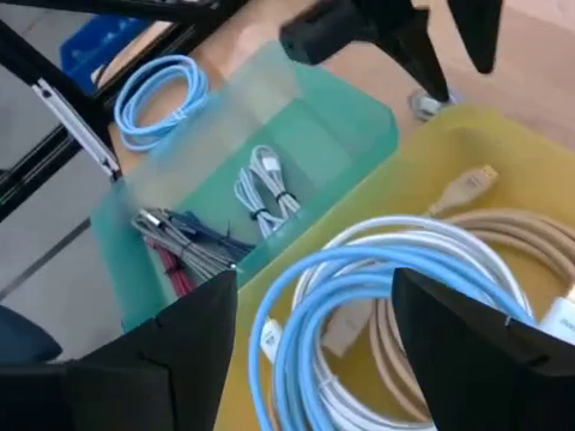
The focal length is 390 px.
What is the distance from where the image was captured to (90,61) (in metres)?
2.05

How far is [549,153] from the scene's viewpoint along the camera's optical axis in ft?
0.73

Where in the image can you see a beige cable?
(562, 259)

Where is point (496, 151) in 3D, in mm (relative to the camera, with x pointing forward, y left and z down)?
(248, -132, -41)

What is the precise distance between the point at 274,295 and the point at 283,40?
145 millimetres

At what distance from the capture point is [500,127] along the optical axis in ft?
0.77

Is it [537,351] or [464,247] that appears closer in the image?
[537,351]

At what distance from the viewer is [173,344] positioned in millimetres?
63

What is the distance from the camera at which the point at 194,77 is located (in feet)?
1.61

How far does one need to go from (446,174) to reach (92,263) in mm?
1866

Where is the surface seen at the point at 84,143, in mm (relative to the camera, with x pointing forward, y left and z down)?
(513, 275, -98)

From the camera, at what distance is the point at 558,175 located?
0.23 m

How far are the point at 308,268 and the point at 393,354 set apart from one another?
71mm

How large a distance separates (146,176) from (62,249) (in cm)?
187.7

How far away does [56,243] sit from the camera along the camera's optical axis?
2.00 m

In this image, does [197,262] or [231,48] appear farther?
[231,48]

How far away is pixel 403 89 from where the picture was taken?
360 millimetres

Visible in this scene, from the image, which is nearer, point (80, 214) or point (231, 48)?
point (231, 48)
